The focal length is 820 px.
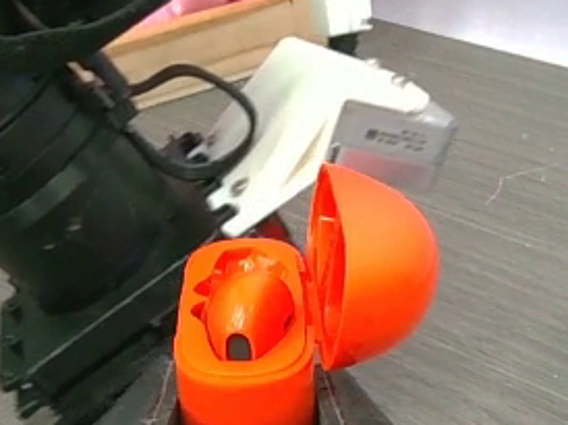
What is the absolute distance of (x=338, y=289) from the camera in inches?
4.39

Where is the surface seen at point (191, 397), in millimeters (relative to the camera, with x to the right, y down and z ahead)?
(-13, 26, 111)

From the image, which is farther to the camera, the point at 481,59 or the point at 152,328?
the point at 481,59

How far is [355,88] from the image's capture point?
233 millimetres

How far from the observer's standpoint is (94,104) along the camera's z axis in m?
0.229

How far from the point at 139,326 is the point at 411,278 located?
135 millimetres

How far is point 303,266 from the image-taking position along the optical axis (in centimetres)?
13.1

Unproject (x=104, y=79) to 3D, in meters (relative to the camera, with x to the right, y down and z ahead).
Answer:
(-0.053, -0.038, 0.240)

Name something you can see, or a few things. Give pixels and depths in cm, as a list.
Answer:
- orange charging case [243,417]: 10.9 cm

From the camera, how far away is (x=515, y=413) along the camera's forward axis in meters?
0.338

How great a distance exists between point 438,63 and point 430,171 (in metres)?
0.383

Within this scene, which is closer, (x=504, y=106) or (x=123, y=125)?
(x=123, y=125)

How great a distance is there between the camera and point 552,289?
1.319ft

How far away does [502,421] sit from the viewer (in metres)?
0.335

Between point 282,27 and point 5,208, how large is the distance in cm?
41.4

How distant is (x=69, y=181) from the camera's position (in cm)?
21.9

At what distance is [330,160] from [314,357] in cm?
12.6

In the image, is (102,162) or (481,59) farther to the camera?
(481,59)
